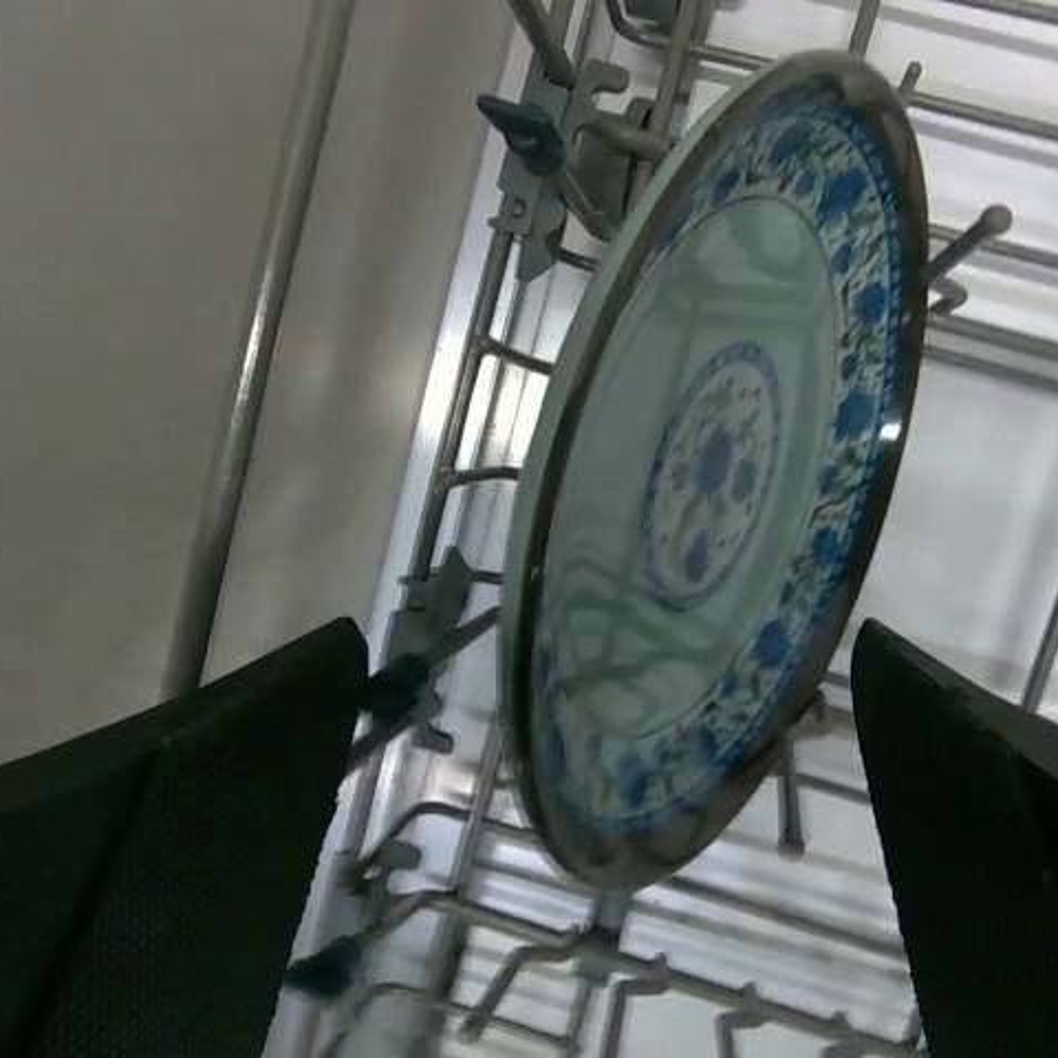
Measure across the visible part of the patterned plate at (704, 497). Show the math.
Actual size: about 13.5 cm
Edges: (576, 872), (848, 57)
Apparent size = sqrt((848 - 576)^2 + (872 - 57)^2) = 859 px
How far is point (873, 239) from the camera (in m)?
0.180
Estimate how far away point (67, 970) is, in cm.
7.3
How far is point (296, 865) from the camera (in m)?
0.121
